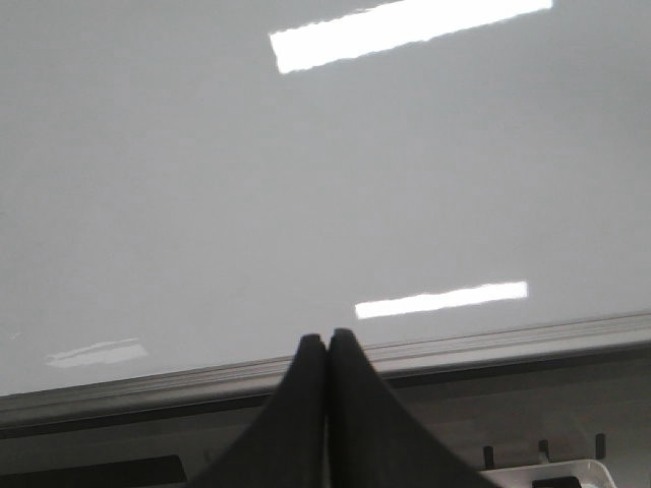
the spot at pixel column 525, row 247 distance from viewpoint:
0.31 meters.
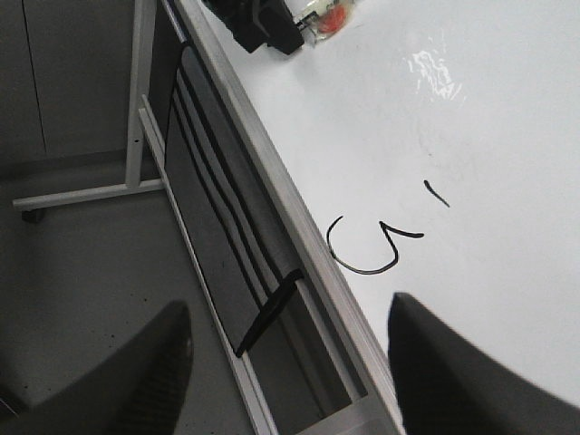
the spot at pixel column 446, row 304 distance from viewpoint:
0.32 meters.
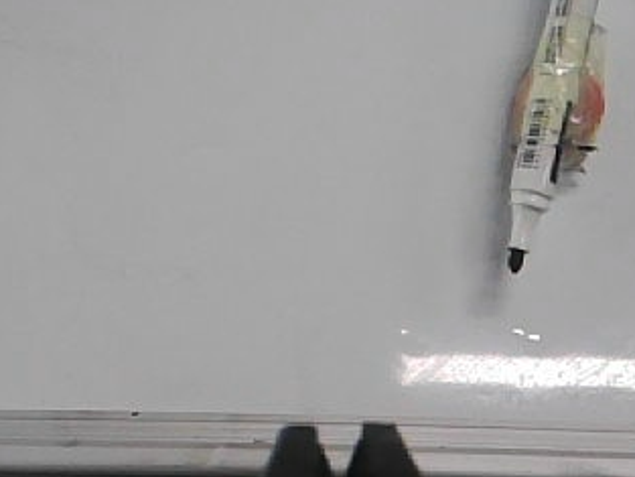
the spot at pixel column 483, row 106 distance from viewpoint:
0.35 meters.
